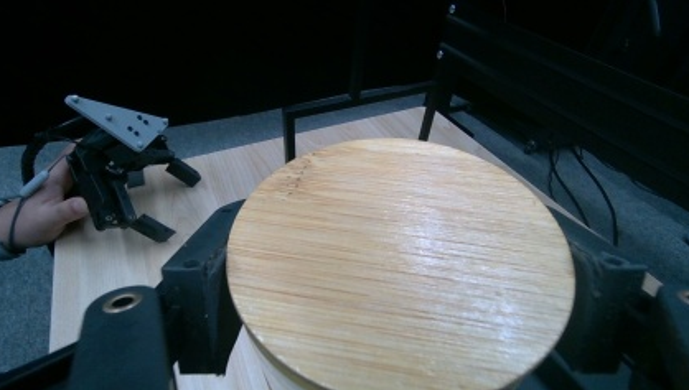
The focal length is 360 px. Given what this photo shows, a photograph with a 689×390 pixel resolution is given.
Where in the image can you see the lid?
[401, 264]

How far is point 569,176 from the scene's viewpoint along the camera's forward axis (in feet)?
5.279

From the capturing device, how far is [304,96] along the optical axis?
1.634 m

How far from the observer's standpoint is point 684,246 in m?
1.340

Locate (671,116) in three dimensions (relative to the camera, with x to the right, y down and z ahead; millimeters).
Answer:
(226, -55, 246)

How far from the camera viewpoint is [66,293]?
349 millimetres

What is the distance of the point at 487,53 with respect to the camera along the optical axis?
0.363 m

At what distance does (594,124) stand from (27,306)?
131.6 cm

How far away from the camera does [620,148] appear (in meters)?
0.278

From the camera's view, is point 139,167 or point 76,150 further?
point 139,167

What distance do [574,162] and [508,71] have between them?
164.1 centimetres

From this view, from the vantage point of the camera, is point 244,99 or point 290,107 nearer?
point 290,107

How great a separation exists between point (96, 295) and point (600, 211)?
5.594 feet

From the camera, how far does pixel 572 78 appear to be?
0.294m

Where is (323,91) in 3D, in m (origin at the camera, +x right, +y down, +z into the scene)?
(-0.095, -0.482, 1.659)

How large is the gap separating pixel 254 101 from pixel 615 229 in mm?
1548

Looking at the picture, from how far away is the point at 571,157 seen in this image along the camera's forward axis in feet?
5.650

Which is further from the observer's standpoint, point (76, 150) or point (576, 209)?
point (576, 209)
